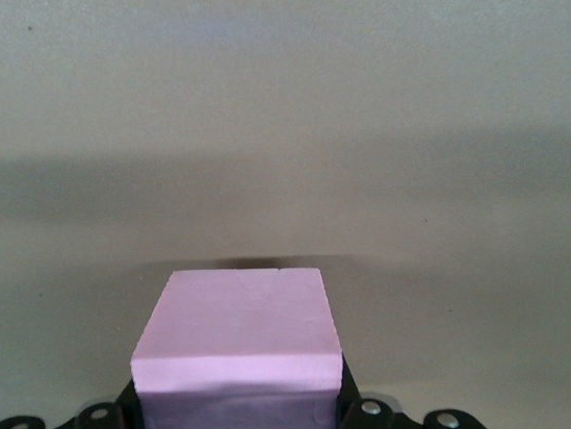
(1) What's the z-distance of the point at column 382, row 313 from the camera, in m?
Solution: 0.206 m, roughly.
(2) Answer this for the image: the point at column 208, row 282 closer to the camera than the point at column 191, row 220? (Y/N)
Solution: Y
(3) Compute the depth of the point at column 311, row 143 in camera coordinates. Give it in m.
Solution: 0.179 m, roughly.
